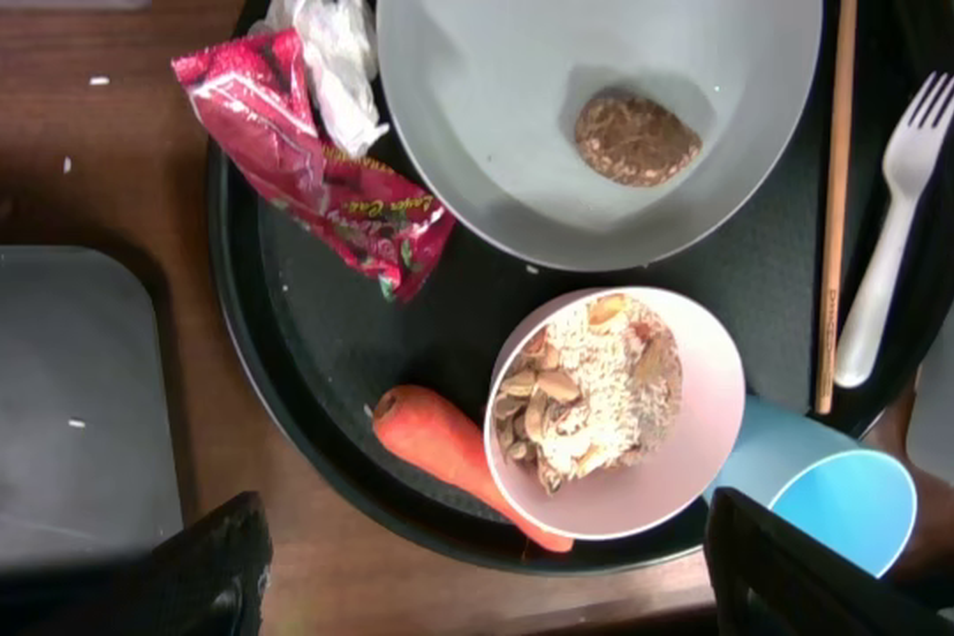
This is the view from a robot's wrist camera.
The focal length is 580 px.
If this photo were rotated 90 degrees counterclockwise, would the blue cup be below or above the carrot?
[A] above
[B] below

[A]

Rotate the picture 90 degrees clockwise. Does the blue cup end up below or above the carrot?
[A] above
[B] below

[B]

